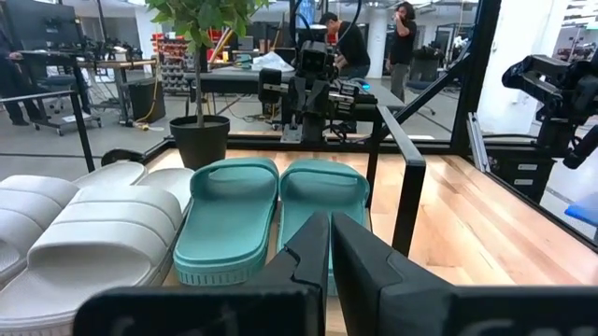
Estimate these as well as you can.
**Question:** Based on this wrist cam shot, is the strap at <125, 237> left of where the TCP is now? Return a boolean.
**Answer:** true

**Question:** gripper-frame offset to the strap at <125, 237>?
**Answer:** left by 16.5 cm, down by 8.9 cm and forward by 13.0 cm

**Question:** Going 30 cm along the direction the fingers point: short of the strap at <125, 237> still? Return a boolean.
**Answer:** false

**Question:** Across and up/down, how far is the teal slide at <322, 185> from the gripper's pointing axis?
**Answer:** right by 1.3 cm and down by 8.0 cm

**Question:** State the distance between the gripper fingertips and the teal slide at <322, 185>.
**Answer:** around 24.1 cm

